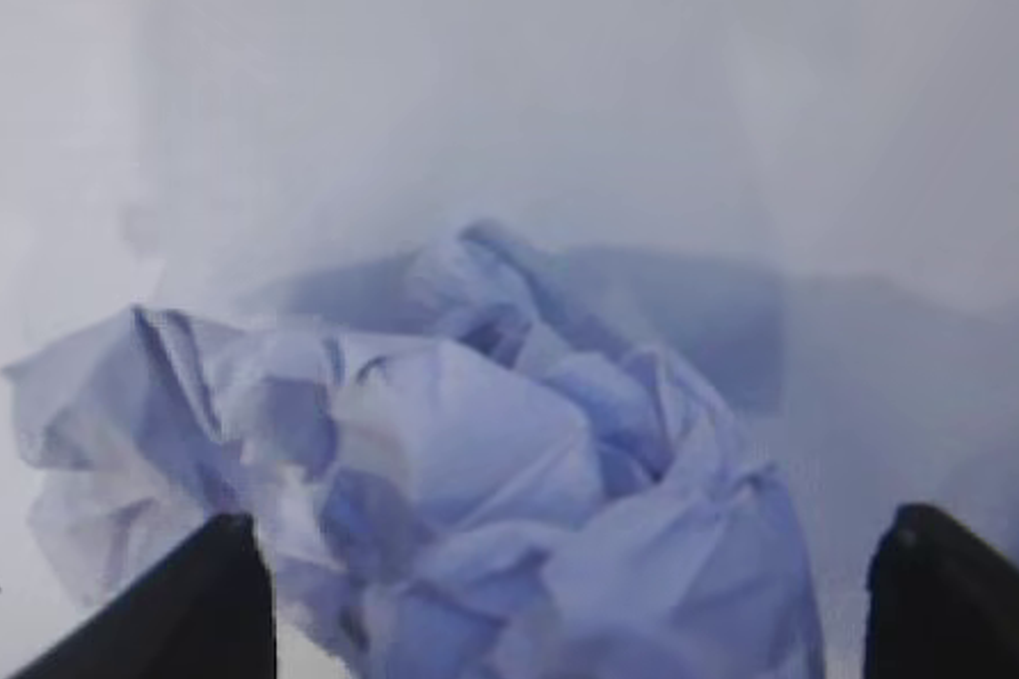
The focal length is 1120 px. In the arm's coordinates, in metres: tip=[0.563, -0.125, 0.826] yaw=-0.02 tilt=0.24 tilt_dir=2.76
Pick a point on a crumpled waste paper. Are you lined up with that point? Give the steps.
Crumpled waste paper: at (526, 556)
Where the gripper would land: (562, 541)
Gap right in the image ≈ 0.002 m
Gap up in the image ≈ 0.012 m
Image right, in the arm's axes = (cos(yaw), sin(yaw)) = (cos(-0.02), sin(-0.02)) = (1.000, -0.020)
Image up, in the arm's axes = (-sin(yaw), cos(yaw)) = (0.020, 1.000)
Move = gap right × image right + gap up × image up = 0.002 × (1.000, -0.020) + 0.012 × (0.020, 1.000) = (0.002, 0.012) m
New position = tip + move = (0.563, -0.125) + (0.002, 0.012) = (0.565, -0.113) m
Length of the move = √(0.002² + 0.012²) = 0.012 m
Lined up (within 0.02 m)? 0.012 < 0.02, so yes
